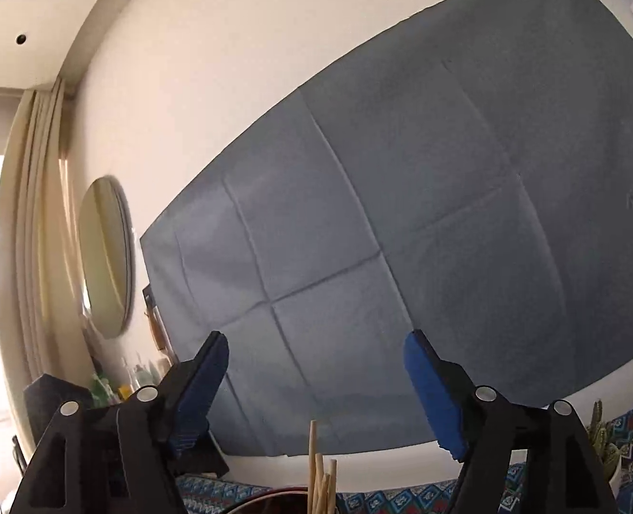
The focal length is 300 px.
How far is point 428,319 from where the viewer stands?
1.190 feet

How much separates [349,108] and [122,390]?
1.033m

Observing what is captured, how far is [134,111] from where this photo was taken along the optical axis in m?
0.731

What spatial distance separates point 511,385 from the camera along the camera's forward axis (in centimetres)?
30.7

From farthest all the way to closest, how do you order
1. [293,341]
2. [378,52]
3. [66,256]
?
[66,256] → [293,341] → [378,52]

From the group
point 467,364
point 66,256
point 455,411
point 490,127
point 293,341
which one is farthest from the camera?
point 66,256

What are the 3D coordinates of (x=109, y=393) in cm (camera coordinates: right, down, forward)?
(-75.2, 49.8, 79.6)

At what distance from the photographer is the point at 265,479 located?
0.544 m

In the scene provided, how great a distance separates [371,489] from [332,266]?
425mm

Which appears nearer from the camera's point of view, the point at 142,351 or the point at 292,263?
the point at 292,263

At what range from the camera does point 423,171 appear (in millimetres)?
355

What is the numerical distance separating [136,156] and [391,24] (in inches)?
29.51

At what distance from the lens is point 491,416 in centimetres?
6.8

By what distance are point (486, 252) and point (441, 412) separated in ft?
0.984

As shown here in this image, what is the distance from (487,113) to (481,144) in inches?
1.86

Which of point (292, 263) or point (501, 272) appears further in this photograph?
point (292, 263)

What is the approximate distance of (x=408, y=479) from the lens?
0.380 m

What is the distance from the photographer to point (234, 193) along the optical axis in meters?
0.517

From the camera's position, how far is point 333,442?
1.478ft

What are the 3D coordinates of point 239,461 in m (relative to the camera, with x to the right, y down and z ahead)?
(-0.189, 0.504, 0.583)

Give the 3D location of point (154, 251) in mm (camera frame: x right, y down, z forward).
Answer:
(-412, -13, 673)

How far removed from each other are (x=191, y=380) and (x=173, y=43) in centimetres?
94.3

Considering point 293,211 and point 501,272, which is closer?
point 501,272
